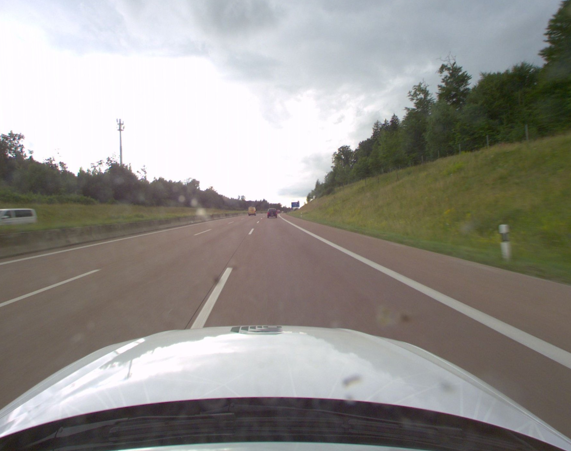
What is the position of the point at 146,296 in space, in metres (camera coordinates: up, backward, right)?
(-1.24, -5.44, -2.50)

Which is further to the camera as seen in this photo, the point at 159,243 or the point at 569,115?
the point at 569,115

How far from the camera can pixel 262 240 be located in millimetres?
15428

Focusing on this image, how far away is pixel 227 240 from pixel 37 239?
811cm

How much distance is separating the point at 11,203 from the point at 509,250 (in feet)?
206

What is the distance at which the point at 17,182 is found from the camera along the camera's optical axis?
5839cm

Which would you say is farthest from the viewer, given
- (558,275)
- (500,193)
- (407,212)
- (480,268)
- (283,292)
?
(407,212)

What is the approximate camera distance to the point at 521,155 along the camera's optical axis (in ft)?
73.6

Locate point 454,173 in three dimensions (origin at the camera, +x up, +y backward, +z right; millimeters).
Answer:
(4423, -28414, 14194)

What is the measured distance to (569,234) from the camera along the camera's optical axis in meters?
10.0

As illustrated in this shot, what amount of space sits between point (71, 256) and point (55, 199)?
6196 cm

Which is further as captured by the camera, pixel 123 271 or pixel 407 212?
pixel 407 212

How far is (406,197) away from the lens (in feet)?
97.5

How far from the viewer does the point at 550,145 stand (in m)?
21.6

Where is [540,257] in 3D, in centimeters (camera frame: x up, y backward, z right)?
(-90, -1008, 731)

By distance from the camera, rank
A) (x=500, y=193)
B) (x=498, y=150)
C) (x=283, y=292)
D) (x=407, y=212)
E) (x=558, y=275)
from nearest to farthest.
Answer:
(x=283, y=292) < (x=558, y=275) < (x=500, y=193) < (x=407, y=212) < (x=498, y=150)

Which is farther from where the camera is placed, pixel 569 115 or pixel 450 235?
pixel 569 115

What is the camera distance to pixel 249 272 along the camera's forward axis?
755cm

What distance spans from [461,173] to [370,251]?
62.2ft

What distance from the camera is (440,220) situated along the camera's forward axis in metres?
18.7

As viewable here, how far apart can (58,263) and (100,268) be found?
1.97 meters

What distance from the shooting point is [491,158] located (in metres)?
25.6

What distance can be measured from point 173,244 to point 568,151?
70.3 feet
